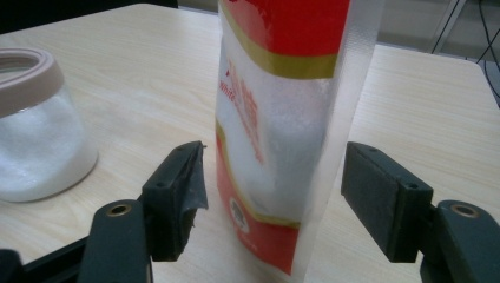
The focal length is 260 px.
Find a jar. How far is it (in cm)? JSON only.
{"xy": [35, 129], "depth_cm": 16.7}
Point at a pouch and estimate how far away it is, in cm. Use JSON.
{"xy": [283, 118], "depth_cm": 8.0}
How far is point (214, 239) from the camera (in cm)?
17.5
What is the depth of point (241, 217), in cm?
14.3
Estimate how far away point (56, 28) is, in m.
0.523
